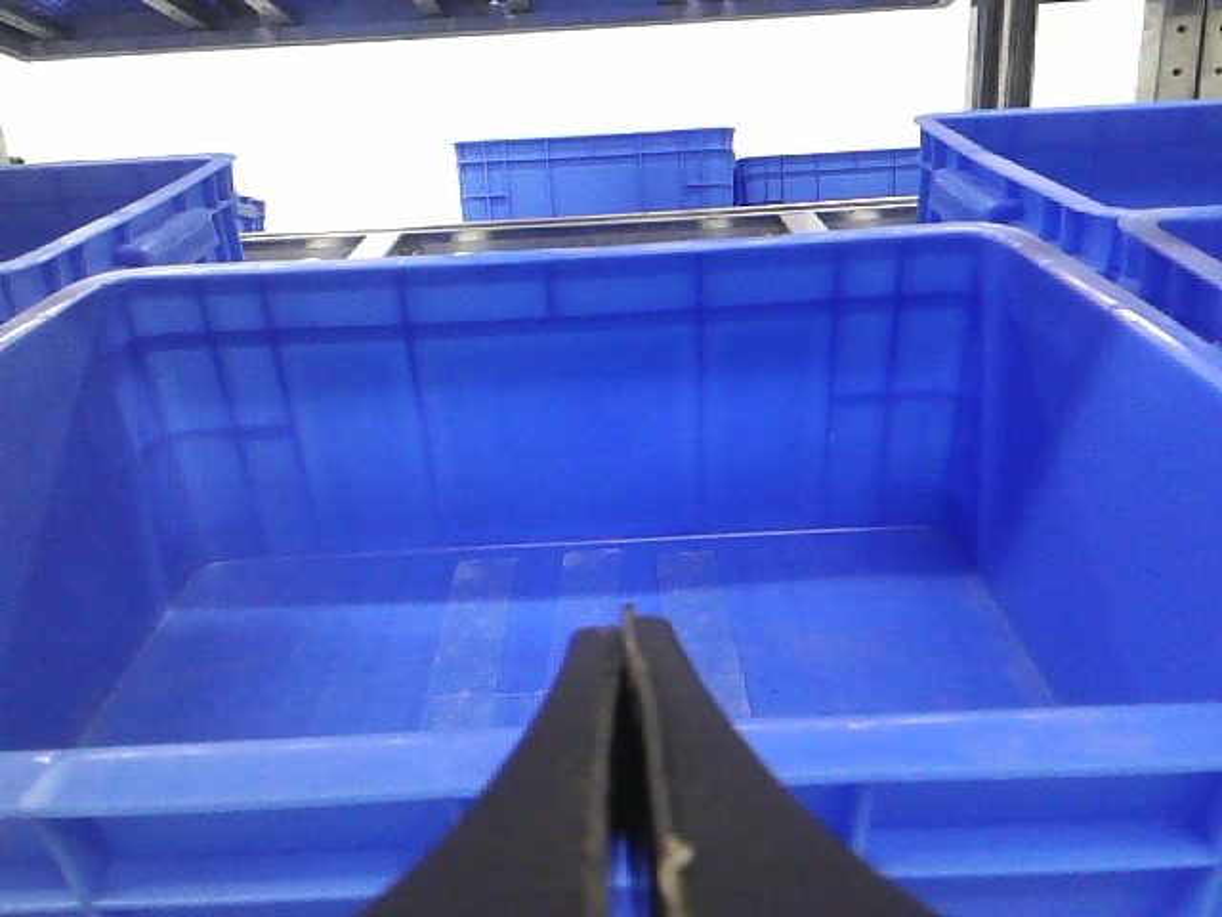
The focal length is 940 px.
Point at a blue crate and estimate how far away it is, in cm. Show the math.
Position in the image: (673, 170)
Opposite edges: (460, 182), (731, 167)
Apparent size = √((731 − 460)² + (182 − 167)²) = 271 px
Physical size ≈ 42.7 cm
Distance from the camera = focal length × physical size ÷ apparent size = 940 × 42.7 ÷ 271 = 148.1 cm
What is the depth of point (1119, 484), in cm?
33.4
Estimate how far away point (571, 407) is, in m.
0.465
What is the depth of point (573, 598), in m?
0.464
